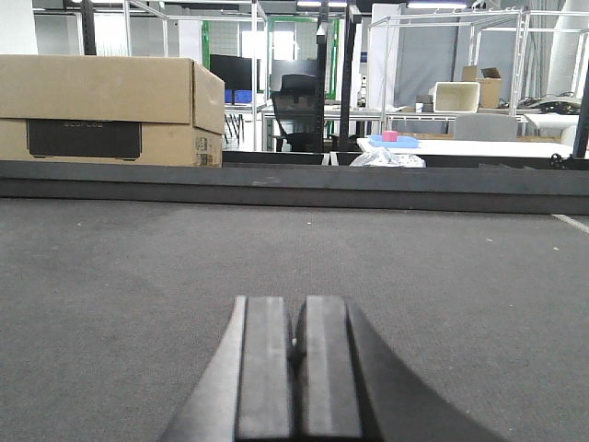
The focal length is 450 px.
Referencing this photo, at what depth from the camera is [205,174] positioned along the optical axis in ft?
3.018

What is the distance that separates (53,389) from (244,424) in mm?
339

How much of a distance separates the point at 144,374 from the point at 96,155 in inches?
28.23

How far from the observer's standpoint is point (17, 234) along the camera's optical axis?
721 millimetres

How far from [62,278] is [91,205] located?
0.389 m

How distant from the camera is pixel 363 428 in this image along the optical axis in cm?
7.5

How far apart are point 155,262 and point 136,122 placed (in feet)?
1.486

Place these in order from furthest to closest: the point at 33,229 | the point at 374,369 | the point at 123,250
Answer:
the point at 33,229 > the point at 123,250 > the point at 374,369

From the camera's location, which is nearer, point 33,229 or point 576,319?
point 576,319

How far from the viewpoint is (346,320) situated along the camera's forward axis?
4.08 inches

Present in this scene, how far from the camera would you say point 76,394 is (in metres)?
0.342

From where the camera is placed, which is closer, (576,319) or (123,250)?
(576,319)

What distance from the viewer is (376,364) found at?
0.089 metres

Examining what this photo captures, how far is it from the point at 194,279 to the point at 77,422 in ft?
0.808

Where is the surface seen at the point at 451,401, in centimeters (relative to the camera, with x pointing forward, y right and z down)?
(37.2, 12.7, 15.8)

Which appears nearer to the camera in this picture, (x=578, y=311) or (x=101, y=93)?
(x=578, y=311)

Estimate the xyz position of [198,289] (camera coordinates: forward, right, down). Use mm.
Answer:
(523, -109, 96)

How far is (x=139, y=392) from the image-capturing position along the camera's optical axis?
34.6 cm

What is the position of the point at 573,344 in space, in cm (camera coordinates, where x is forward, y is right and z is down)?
(42.0, 25.6, 12.7)

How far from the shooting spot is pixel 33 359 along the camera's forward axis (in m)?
0.386

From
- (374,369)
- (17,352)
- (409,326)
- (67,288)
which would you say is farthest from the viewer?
(67,288)

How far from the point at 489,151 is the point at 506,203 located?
1177mm

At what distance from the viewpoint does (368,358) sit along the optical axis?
0.091m
